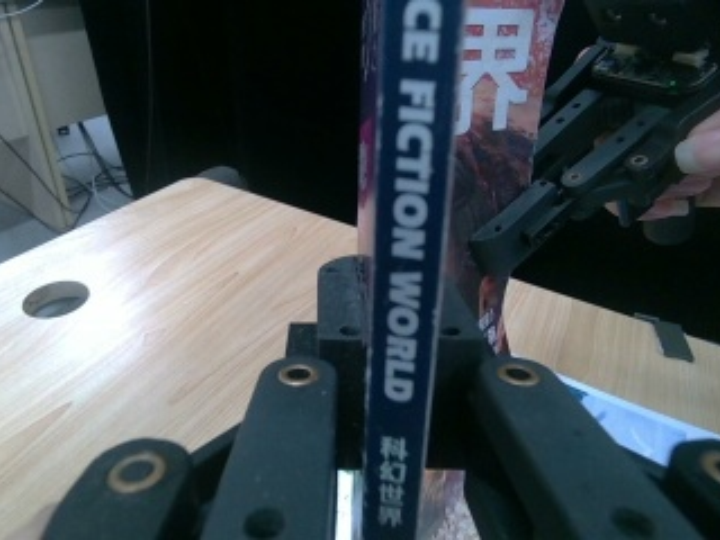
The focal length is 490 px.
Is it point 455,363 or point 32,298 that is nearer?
point 455,363

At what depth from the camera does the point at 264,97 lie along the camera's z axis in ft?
4.809

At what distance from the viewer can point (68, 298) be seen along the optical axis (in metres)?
0.395

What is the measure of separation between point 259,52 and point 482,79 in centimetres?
139.6

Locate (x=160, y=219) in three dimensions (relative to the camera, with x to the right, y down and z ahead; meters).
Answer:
(-0.209, -0.053, 0.497)

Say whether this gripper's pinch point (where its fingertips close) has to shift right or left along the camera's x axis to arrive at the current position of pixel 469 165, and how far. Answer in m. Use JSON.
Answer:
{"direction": "right", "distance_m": 0.038}

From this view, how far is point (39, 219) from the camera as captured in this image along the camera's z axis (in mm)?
1525

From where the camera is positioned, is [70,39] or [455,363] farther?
[70,39]

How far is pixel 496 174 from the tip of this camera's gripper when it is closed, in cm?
10.4

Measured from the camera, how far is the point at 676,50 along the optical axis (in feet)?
0.668

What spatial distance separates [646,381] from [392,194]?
394 mm

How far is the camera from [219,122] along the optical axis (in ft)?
5.113

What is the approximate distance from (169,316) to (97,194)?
1.606m

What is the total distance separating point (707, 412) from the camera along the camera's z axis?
355 millimetres

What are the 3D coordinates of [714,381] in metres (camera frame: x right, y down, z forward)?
(0.265, 0.084, 0.382)

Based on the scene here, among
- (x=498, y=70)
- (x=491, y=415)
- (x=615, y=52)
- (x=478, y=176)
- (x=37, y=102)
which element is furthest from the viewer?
(x=37, y=102)

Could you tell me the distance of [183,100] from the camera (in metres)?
1.397

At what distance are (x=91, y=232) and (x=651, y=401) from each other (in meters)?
0.500

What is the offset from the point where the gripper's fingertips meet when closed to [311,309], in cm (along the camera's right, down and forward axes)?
(-4.3, 2.6, 29.0)

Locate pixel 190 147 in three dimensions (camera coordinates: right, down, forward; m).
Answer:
(-0.533, -0.385, 1.491)

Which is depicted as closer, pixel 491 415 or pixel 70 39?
pixel 491 415

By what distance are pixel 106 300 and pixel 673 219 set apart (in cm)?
39.0

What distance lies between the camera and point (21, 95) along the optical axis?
49.93 inches

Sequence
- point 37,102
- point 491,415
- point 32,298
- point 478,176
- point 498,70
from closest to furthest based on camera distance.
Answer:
1. point 491,415
2. point 498,70
3. point 478,176
4. point 32,298
5. point 37,102

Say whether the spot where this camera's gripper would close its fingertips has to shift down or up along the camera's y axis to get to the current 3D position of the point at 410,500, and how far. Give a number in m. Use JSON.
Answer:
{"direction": "down", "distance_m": 0.024}

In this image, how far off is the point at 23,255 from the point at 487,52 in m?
0.438

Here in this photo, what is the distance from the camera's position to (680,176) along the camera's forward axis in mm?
201
